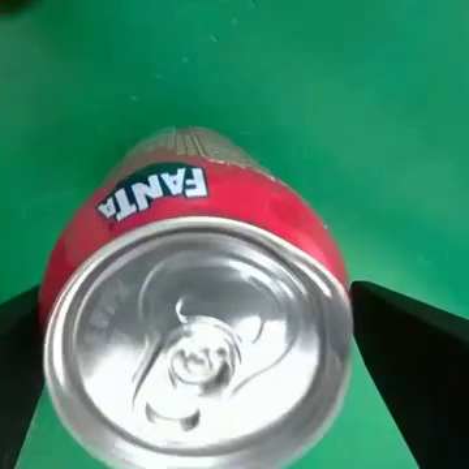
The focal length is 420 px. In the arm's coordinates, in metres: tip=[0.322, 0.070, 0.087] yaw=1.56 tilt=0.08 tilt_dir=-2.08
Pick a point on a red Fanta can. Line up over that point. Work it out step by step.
Red Fanta can: at (197, 325)
Going straight down, the gripper lands at: (216, 304)
Error right in the picture ≈ -0.004 m
Error up in the picture ≈ 0.012 m, ignoring height (the point only appears below the landing spot because of the viewpoint)
Picture right, in the arm's axes = (cos(yaw), sin(yaw)) = (cos(1.56), sin(1.56)) = (0.011, 1.000)
Picture up, in the arm's axes = (-sin(yaw), cos(yaw)) = (-1.000, 0.011)
Move = error right × picture right + error up × picture up = -0.004 × (0.011, 1.000) + 0.012 × (-1.000, 0.011) = (-0.012, -0.004) m
Goal = tip + move = (0.322, 0.070) + (-0.012, -0.004) = (0.310, 0.066) m
Length of the move = √((-0.012)² + (-0.004)²) = 0.013 m
Lined up to begin with (within 0.02 m)? 0.013 < 0.02, so yes
